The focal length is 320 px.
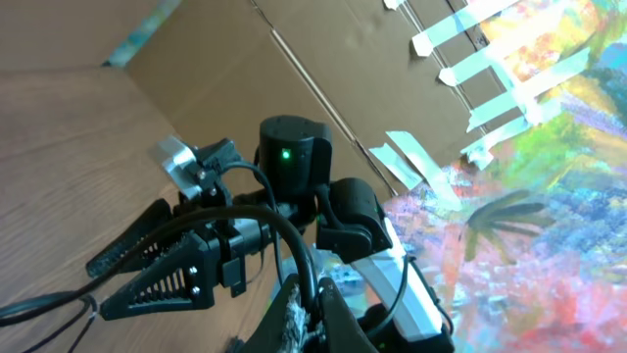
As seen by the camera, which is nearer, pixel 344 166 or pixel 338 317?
pixel 338 317

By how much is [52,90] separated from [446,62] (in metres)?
0.955

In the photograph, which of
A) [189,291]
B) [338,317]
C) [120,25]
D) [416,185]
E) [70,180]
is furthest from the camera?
[416,185]

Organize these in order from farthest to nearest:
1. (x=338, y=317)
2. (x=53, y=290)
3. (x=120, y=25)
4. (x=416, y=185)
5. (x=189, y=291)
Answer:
1. (x=416, y=185)
2. (x=120, y=25)
3. (x=53, y=290)
4. (x=189, y=291)
5. (x=338, y=317)

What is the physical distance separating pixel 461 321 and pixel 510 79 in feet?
2.734

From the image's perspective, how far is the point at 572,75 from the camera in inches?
31.49

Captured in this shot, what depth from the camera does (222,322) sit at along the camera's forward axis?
752 mm

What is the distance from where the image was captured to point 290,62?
88.7 centimetres

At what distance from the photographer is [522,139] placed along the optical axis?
34.37 inches

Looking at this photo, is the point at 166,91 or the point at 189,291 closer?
the point at 189,291

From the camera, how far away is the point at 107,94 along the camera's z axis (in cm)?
85.2

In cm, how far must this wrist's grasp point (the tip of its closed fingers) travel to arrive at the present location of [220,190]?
18.5

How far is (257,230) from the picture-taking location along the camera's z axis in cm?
29.4

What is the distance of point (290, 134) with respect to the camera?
0.293m

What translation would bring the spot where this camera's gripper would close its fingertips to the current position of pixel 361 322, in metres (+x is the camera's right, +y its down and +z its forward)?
(0.072, 0.187, 0.388)

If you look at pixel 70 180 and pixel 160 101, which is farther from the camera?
pixel 160 101

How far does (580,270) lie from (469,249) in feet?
1.125

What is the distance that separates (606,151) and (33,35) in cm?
138.2

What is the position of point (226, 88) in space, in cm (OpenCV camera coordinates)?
(-25.9, -26.1, 94.0)

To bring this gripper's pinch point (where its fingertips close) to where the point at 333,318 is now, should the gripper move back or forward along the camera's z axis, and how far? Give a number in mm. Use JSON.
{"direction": "back", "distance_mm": 29}

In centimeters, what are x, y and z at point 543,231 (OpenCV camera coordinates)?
(69.9, 16.8, 96.4)

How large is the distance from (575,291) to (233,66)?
4.232 ft

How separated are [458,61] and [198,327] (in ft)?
2.951

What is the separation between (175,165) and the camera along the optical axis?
0.774 feet

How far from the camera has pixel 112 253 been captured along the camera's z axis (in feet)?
0.846

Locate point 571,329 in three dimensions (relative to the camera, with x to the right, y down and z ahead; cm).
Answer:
(88.3, 52.5, 108.2)

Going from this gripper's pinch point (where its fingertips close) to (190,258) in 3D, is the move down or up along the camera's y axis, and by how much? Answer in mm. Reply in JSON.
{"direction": "down", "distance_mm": 28}
